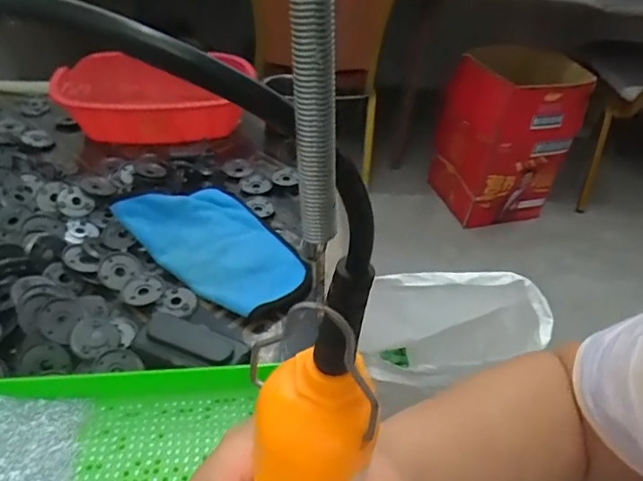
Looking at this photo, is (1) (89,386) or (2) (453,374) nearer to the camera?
(1) (89,386)

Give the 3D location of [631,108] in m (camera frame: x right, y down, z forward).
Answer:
(1.411, -0.602, 2.309)

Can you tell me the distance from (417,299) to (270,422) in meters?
0.648

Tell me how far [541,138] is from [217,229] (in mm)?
1697

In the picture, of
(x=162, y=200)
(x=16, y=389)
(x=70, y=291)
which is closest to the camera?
(x=16, y=389)

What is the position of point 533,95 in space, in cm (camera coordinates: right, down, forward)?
(74.7, -51.0, 178.5)

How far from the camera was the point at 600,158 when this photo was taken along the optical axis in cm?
236.2

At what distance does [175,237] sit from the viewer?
56.1cm

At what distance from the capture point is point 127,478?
0.368 meters

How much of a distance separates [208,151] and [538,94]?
149.6 cm

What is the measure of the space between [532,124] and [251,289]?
5.439 feet

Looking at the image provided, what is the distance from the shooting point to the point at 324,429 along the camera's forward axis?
0.135 m

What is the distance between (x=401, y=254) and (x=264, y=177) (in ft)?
4.386

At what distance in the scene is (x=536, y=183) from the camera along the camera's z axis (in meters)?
2.110

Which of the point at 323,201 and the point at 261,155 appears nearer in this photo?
the point at 323,201

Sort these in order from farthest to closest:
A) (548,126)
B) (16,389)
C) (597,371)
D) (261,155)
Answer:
1. (548,126)
2. (261,155)
3. (16,389)
4. (597,371)

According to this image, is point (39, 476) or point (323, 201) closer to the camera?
point (39, 476)

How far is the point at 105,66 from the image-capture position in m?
0.763

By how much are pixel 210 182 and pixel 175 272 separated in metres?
0.156

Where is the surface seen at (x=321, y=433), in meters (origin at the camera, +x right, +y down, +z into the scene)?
(0.000, 0.051, 0.135)

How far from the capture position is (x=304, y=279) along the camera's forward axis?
1.770 ft

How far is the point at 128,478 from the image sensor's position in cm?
36.8

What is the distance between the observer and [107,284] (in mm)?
513
